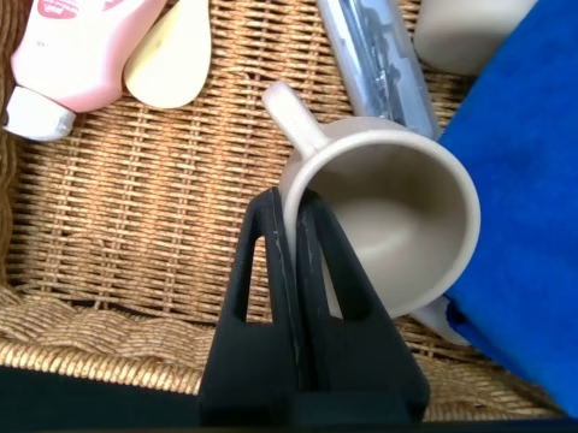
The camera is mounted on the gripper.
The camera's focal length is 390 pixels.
<question>quick q: the cream cup at (x=387, y=211) under 40 centimetres from the cam? Answer yes or no.</question>
<answer>yes</answer>
<question>Tell me the distance between the camera and the spot at pixel (x=448, y=176). A rough figure will do.</question>
<answer>12 centimetres</answer>
<question>Is the spot at pixel (x=418, y=272) nearer to the camera than the spot at pixel (x=225, y=22), or the other way round?</question>
<answer>the spot at pixel (x=418, y=272)</answer>
